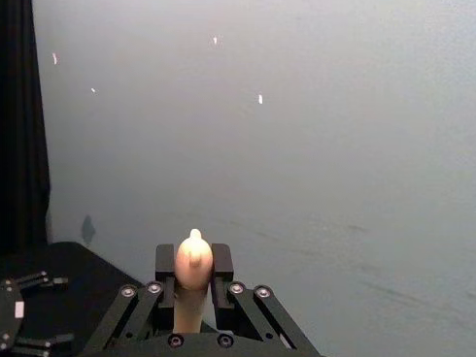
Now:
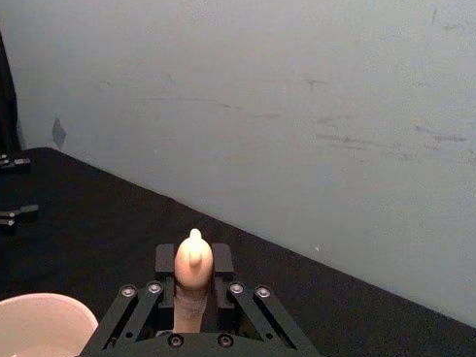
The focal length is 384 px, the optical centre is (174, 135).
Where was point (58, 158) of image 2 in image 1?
[85, 257]
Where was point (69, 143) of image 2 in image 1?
[98, 242]
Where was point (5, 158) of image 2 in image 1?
[44, 276]
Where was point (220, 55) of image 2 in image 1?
[260, 186]
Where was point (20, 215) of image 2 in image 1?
[55, 345]
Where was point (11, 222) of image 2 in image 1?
[46, 354]
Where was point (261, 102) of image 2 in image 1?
[301, 238]
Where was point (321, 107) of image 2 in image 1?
[363, 253]
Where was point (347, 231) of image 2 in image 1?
out of view
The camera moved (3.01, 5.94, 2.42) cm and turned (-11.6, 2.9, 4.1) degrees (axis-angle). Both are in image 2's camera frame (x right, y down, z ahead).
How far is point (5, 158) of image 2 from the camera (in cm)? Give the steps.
In image 1: (44, 276)
Lens distortion: small
Without the rotation = (44, 276) rotated by (11.6, -2.9, -4.1) degrees = (37, 204)
Parallax in y = 204 - 158 = 46 px
Pixels from centre = 204 - 135 = 69 px
Depth = (focal length * move down - pixels from centre * move ahead) / parallax = (384 * 5.94 - 69 * 2.42) / 46 = (2280.96 - 166.98) / 46 = 2113.98 / 46 = 46.0 cm
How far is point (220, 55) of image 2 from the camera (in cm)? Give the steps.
In image 1: (260, 186)
Lens distortion: small
Without the rotation = (260, 186) rotated by (11.6, -2.9, -4.1) degrees = (240, 102)
Parallax in y = 102 - 55 = 47 px
Pixels from centre = 102 - 135 = -33 px
Depth = (focal length * move down - pixels from centre * move ahead) / parallax = (384 * 5.94 - (-33) * 2.42) / 47 = (2280.96 - (-79.86)) / 47 = 2360.82 / 47 = 50.2 cm
